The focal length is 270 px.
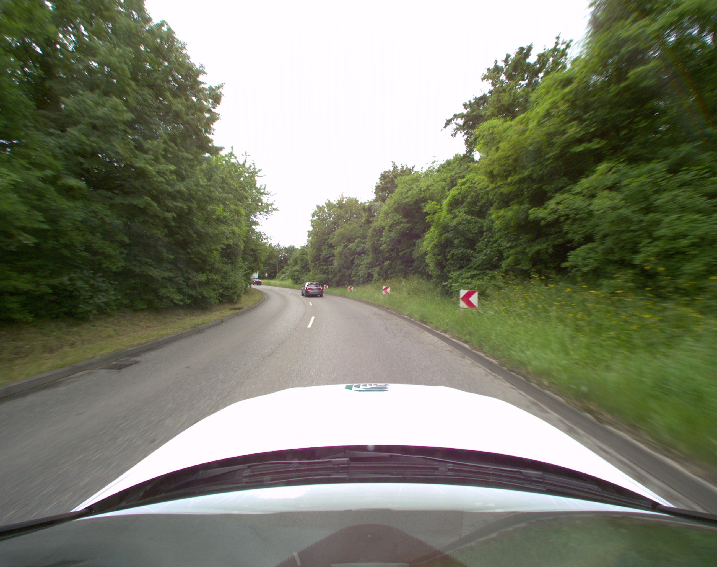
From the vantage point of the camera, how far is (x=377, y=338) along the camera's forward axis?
7.39 metres

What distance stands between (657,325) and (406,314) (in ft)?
24.7

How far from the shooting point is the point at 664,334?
3.83 metres

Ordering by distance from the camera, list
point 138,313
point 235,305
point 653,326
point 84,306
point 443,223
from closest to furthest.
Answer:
point 653,326, point 84,306, point 138,313, point 443,223, point 235,305

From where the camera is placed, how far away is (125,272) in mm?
9084

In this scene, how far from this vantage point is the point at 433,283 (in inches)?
656

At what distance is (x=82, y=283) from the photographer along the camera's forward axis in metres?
6.64

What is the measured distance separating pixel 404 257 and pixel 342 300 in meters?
6.59

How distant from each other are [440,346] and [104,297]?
8983 mm

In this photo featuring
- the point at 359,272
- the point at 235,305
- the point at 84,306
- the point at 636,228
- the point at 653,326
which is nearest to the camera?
the point at 653,326

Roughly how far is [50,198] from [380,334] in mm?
8113

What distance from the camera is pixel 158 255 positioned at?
9644 mm

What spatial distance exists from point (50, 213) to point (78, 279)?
1819 millimetres

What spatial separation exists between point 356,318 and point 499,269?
617 centimetres

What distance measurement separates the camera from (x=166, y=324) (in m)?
9.44

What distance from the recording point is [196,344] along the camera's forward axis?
22.6ft

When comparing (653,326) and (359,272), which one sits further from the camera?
(359,272)

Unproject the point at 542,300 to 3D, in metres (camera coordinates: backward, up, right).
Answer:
(-6.47, -0.44, 4.30)

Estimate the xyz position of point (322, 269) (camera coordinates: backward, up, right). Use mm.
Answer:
(-42548, 1954, -6533)

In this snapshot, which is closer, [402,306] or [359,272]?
[402,306]

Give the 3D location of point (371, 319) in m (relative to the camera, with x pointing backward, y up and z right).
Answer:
(-11.17, -1.56, 0.35)

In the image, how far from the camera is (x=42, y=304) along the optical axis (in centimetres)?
634
